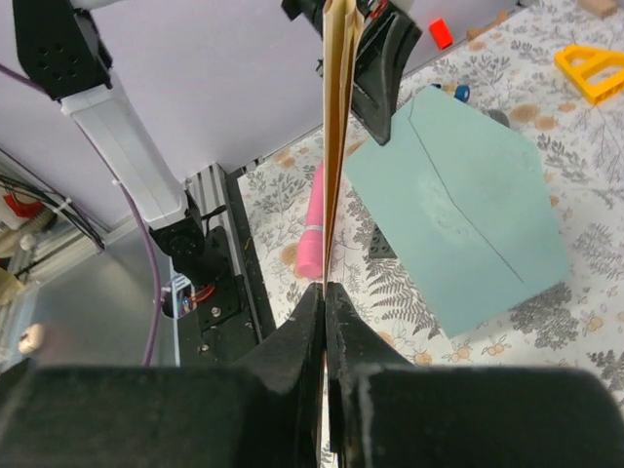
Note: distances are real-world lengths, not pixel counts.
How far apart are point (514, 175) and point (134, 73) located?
67.0 centimetres

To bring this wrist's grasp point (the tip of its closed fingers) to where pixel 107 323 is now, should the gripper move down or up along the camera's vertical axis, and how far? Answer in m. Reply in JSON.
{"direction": "down", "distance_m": 0.135}

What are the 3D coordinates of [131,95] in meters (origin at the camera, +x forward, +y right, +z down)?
(0.776, -0.327, -0.252)

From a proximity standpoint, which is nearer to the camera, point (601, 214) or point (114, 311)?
point (601, 214)

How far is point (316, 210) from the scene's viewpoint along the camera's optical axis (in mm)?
673

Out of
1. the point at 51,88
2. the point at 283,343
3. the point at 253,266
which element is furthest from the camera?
the point at 253,266

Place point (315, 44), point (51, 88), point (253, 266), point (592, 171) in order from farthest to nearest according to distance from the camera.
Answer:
1. point (315, 44)
2. point (253, 266)
3. point (592, 171)
4. point (51, 88)

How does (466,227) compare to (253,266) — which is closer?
(466,227)

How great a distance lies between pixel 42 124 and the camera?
76.2 centimetres

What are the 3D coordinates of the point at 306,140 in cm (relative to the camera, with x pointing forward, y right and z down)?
(81.3, -0.9, -17.8)

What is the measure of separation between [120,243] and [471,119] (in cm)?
75.6

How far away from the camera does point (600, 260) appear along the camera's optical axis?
43.7 cm

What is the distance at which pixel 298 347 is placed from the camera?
0.09m

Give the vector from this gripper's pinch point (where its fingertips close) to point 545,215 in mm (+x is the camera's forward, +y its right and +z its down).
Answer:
(208, 198, -36)

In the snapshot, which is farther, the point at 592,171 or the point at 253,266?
the point at 253,266

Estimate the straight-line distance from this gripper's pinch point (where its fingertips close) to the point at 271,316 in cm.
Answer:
45.7

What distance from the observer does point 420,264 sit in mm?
417

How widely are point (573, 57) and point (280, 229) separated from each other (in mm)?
527

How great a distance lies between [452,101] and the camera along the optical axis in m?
0.39

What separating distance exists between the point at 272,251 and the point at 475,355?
0.35 m

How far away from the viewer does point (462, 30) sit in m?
0.86

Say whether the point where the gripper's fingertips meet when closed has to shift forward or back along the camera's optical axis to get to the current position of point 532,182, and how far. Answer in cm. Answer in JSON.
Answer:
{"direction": "forward", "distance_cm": 20.5}

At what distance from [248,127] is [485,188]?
0.61 metres

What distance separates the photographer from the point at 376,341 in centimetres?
9.0

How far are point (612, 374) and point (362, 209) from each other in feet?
1.22

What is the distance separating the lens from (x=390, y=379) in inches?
1.27

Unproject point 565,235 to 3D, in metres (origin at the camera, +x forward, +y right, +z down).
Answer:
(0.471, 0.291, 0.002)
